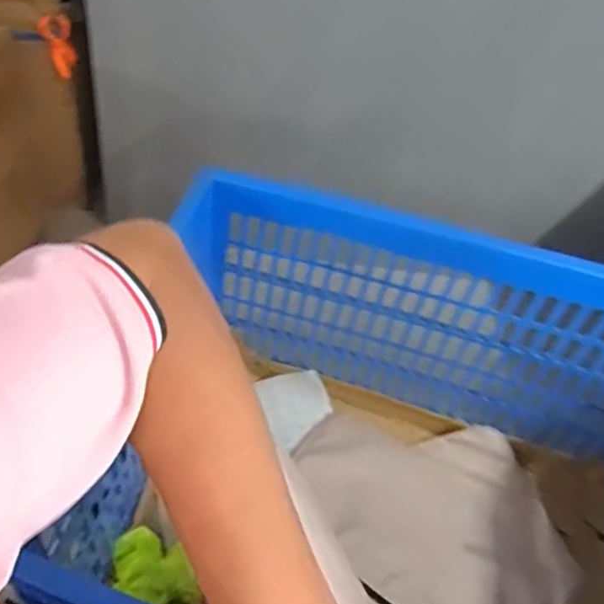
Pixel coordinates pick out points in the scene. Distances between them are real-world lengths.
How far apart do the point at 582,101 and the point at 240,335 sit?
77.0 cm

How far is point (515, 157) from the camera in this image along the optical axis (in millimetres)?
1336

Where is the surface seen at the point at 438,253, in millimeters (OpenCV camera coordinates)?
(195, -77, 987)

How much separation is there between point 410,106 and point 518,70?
0.203m

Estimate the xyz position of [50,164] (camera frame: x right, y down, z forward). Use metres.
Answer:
(-0.534, -0.290, 1.256)

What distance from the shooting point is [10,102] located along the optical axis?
1.147 meters

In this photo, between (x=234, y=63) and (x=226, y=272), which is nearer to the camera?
(x=226, y=272)

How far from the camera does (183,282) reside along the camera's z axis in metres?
0.315

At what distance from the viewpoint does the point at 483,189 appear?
1384 mm

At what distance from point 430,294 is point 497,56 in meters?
0.521

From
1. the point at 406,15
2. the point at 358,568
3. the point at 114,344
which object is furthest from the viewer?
the point at 406,15

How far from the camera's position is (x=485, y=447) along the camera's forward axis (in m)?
1.220

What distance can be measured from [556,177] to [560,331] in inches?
18.26

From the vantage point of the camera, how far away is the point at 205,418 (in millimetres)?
293

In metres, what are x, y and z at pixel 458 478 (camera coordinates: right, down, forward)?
(0.254, 0.290, 1.187)

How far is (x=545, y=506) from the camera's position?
1234 millimetres

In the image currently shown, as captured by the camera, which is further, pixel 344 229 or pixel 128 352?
pixel 344 229

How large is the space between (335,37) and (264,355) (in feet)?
2.125

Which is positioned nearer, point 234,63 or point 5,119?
point 5,119

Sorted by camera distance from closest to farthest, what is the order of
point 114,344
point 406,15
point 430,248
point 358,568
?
point 114,344 → point 430,248 → point 358,568 → point 406,15

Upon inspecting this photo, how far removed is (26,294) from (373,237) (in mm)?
776

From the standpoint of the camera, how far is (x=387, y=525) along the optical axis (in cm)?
113.7

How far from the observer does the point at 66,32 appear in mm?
1170
